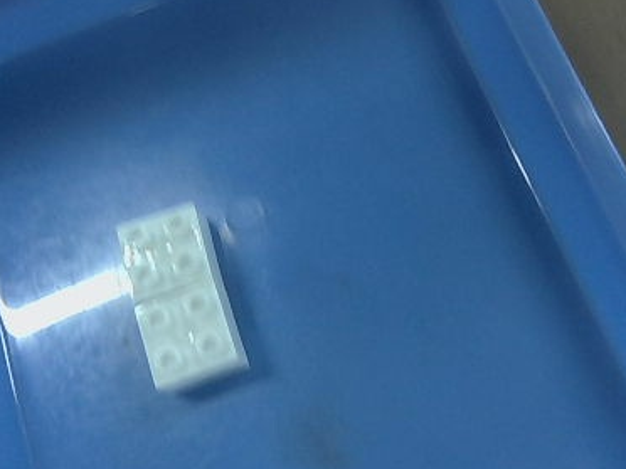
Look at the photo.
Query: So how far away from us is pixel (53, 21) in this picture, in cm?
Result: 35.1 cm
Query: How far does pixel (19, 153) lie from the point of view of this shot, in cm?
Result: 34.2 cm
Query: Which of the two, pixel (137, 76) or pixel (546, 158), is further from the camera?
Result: pixel (137, 76)
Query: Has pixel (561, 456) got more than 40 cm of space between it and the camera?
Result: nope
